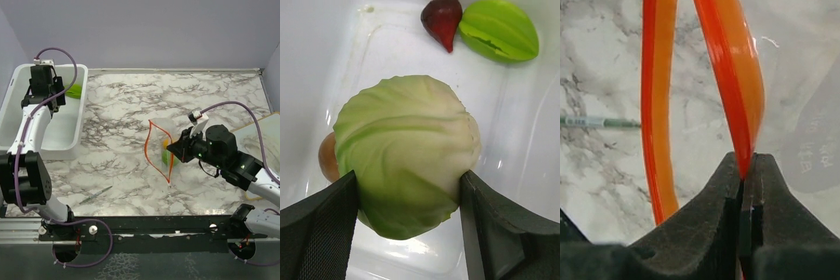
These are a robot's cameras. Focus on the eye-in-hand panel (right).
Q: how far pixel [682, 195] from pixel [621, 14]
A) 0.06 m B) 0.38 m C) 0.20 m D) 0.11 m
A: C
Q: Pixel [681, 137] from pixel [577, 14], distance?
A) 0.12 m B) 0.20 m
A: B
Q: Distance of pixel [642, 191] relative to pixel [829, 254]?
A) 0.68 m B) 1.15 m C) 0.40 m
A: C
Q: How much distance separates the camera from pixel [621, 14]?
A) 0.48 m B) 0.73 m
A: A
Q: From the camera, how far is pixel [577, 14]?
A) 0.51 m B) 0.33 m
A: A
Q: Report the depth value at pixel [681, 137].
A) 1.12 m B) 0.42 m C) 1.85 m D) 0.68 m
A: B
Q: How far off is pixel [642, 191] from whoever took this picture?
A) 0.09 m B) 0.20 m C) 0.04 m D) 0.43 m
A: D
Q: Pixel [682, 195] is how far from the camera?
A) 0.17 m B) 0.26 m C) 0.40 m
A: C
